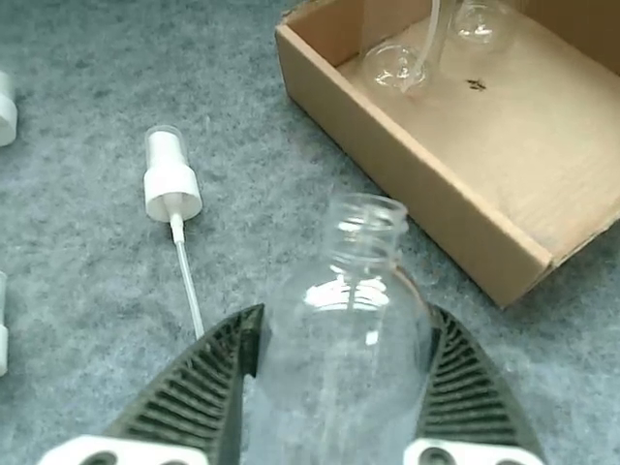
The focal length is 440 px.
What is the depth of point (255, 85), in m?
0.235
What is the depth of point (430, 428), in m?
0.083
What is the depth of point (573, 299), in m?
0.178
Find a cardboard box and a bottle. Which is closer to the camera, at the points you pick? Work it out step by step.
Cardboard box: pixel (505, 170), depth ≈ 20.6 cm
Bottle: pixel (347, 334), depth ≈ 10.6 cm
Compare the depths: 10.6 < 20.6
Closer to the camera: bottle
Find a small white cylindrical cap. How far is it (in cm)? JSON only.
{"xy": [7, 91], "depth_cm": 22.0}
